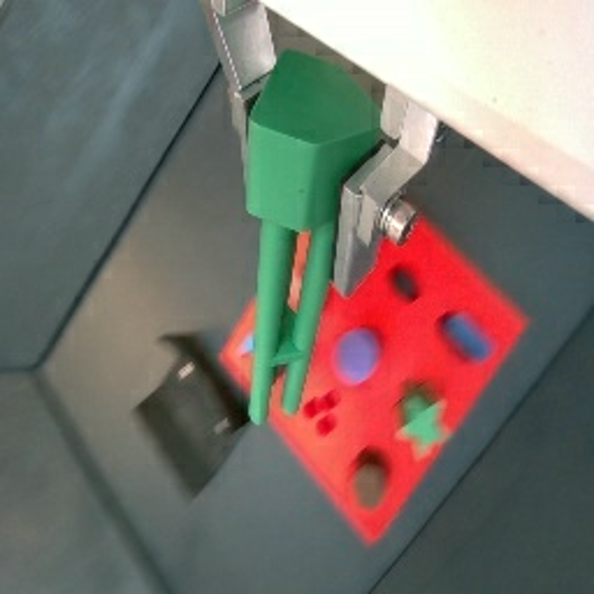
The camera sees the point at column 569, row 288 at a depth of 38.4 cm.
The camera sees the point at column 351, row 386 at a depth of 39.1 cm.
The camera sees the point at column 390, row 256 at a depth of 38.5 cm.
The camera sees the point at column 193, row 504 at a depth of 48.7 cm.
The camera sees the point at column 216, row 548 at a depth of 47.6 cm.
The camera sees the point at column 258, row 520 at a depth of 46.3 cm.
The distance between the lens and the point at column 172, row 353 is 50.5 cm.
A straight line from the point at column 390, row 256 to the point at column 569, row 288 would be 19.4 cm long.
